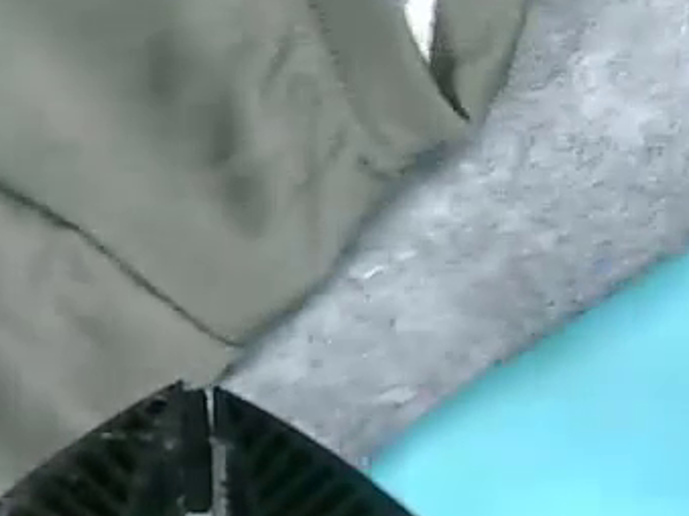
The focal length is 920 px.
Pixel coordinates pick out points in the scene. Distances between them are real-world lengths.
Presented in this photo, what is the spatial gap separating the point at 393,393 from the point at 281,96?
71 mm

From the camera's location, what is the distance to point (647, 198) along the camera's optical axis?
186mm

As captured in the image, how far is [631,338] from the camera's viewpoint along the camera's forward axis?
0.549 ft

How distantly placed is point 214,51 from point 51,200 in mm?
45

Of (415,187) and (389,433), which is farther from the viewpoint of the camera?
(389,433)

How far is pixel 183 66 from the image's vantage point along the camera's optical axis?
17.1cm

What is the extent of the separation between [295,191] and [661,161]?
7.0 cm

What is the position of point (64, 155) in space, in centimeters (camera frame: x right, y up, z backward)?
(-5.5, 2.0, -17.8)

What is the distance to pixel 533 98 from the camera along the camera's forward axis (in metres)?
0.18

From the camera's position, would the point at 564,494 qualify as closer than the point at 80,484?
No

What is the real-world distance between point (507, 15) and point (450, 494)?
8.9cm

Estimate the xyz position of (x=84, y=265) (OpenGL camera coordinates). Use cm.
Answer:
(-5.4, -0.1, -18.9)

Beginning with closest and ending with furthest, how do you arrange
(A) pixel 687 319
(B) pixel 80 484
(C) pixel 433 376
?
(B) pixel 80 484, (A) pixel 687 319, (C) pixel 433 376

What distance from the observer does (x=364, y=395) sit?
0.20m

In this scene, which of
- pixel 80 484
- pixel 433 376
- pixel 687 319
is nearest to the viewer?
pixel 80 484

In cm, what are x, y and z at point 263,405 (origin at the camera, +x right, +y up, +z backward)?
(-1.8, -3.3, -20.6)

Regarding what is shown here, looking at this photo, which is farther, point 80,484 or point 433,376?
point 433,376

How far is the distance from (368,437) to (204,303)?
0.05m

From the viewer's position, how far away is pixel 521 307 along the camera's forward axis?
7.69 inches

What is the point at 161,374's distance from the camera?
20.1 centimetres

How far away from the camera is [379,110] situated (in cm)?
17.6

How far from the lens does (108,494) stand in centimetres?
10.5

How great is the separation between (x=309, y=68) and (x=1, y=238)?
0.238ft
